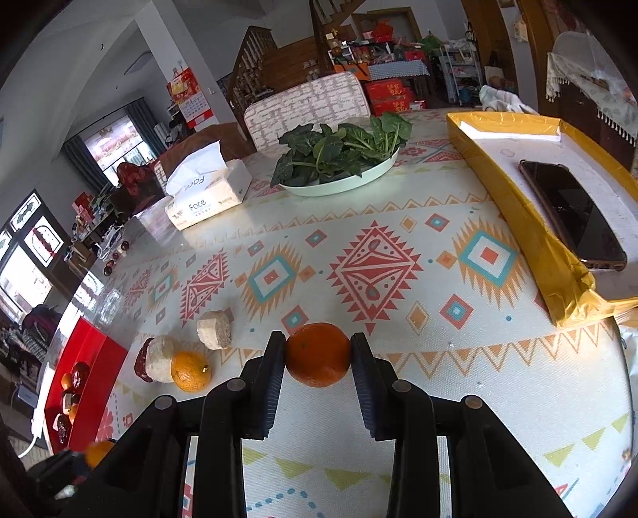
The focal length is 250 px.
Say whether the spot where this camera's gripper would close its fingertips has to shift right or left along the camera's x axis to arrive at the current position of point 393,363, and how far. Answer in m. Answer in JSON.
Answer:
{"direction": "right", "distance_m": 0.045}

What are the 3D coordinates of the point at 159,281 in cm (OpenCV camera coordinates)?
(-23.0, 0.9, 30.9)

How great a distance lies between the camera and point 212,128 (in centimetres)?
72.9

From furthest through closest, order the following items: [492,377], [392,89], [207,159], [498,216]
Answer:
[392,89] > [207,159] > [498,216] > [492,377]

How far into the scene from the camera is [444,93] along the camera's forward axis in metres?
2.43

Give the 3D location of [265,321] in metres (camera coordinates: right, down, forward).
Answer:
(-0.039, 0.037, 0.188)

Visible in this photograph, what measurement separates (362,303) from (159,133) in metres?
7.60

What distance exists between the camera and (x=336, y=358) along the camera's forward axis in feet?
0.35

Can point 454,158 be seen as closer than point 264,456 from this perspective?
No

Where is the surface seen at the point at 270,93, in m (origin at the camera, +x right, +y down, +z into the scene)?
(-0.659, -2.703, 2.875)

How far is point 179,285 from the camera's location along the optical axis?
0.28 metres

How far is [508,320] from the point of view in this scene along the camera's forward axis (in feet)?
0.38

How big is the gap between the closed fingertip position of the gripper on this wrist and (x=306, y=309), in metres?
0.06

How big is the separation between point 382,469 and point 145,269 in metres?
0.45

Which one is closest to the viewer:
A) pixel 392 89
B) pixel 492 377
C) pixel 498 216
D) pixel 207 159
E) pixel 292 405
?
pixel 492 377

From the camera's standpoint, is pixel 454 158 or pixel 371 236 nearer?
pixel 371 236

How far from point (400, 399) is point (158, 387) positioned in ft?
0.71

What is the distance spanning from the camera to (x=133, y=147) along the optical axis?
4414mm

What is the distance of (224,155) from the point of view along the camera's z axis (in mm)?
786

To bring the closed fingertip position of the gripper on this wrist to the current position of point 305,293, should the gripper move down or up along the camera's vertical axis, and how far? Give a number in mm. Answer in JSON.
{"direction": "up", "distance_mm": 22}

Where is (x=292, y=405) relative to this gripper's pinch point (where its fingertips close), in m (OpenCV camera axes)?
(-0.015, 0.044, 0.006)

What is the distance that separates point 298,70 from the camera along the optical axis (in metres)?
2.71

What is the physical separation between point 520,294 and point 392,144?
0.21 metres

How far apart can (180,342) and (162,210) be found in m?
0.56

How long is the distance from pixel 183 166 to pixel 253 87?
3.78m

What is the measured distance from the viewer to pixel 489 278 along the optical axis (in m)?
0.14
